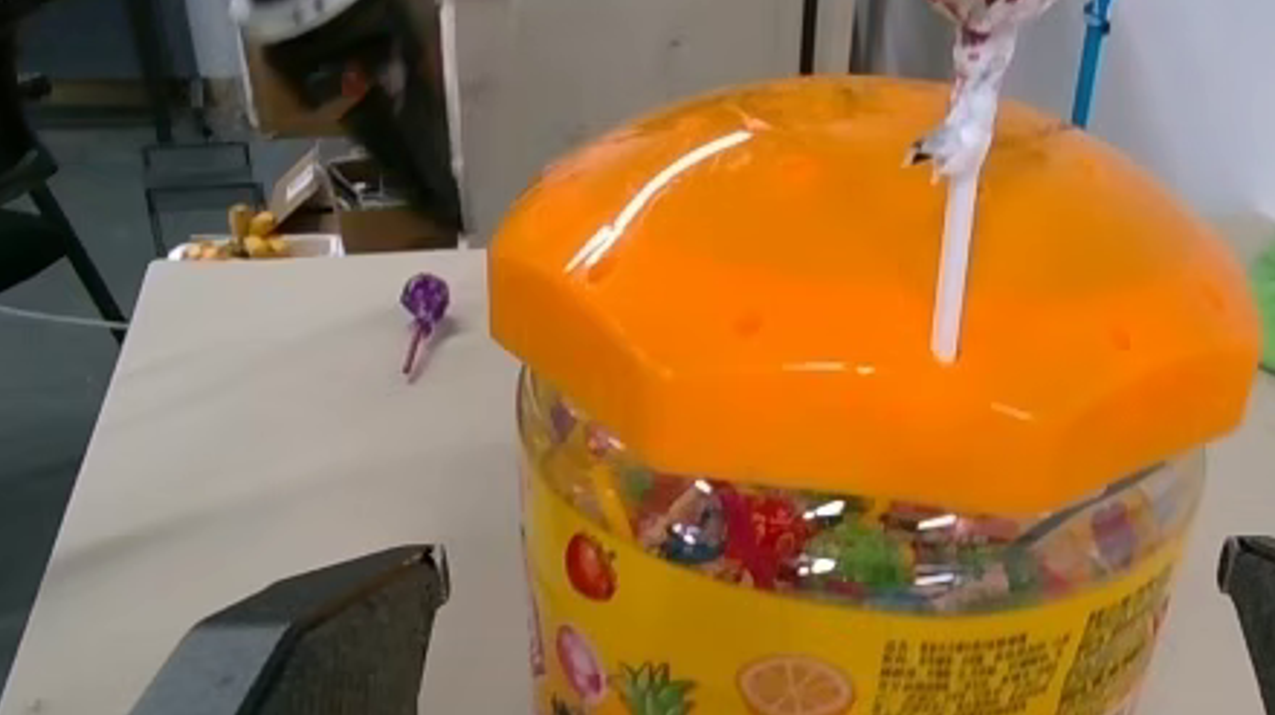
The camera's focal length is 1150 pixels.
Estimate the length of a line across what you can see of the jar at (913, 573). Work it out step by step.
Actual size ≈ 12.7 cm
Endpoints: (531, 615), (1179, 545)
Apparent size = sqrt((1179 - 531)^2 + (615 - 545)^2) = 652 px
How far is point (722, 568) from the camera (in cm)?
19.1
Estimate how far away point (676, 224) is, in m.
0.187
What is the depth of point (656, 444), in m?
0.180
